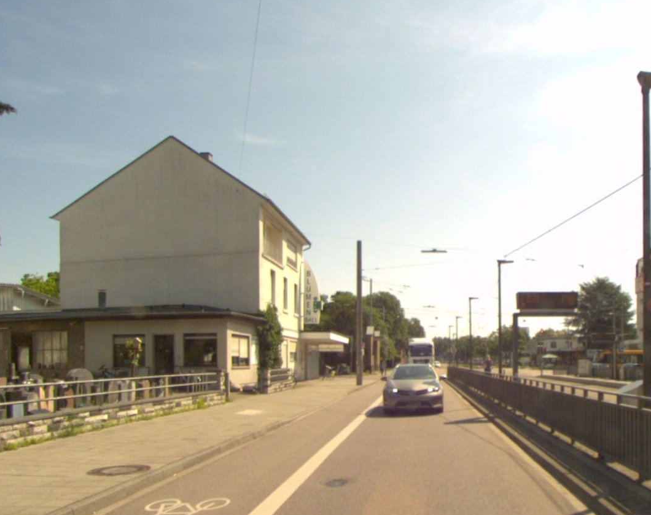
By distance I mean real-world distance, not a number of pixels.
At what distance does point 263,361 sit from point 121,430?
57.0ft

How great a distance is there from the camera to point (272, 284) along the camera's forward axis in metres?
32.7

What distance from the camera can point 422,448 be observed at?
32.2 feet

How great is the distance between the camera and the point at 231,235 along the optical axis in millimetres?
32009

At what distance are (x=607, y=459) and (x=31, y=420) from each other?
10.5 metres

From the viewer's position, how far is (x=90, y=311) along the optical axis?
31.1m

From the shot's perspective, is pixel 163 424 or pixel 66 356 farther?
pixel 66 356

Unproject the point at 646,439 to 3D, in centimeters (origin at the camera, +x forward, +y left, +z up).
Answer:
(520, -337, -187)

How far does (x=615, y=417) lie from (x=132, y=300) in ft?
102

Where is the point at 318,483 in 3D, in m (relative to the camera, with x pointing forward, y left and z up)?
(7.42, 0.09, -3.11)

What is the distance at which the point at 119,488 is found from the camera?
7298 mm

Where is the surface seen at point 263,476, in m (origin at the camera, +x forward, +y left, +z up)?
(8.12, 0.92, -3.25)

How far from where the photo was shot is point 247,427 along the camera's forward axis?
13.7 meters

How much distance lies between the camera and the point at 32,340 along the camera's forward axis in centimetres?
2820

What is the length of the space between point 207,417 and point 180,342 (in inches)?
434

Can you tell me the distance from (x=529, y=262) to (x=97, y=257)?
24652 mm

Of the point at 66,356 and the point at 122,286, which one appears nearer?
the point at 66,356

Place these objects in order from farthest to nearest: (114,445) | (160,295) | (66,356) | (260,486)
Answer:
(160,295), (66,356), (114,445), (260,486)

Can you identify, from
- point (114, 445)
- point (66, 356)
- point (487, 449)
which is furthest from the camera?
point (66, 356)

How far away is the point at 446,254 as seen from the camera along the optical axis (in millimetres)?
35465

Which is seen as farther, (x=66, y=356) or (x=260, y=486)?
(x=66, y=356)

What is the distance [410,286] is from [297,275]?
27.0 feet

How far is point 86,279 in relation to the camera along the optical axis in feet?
113
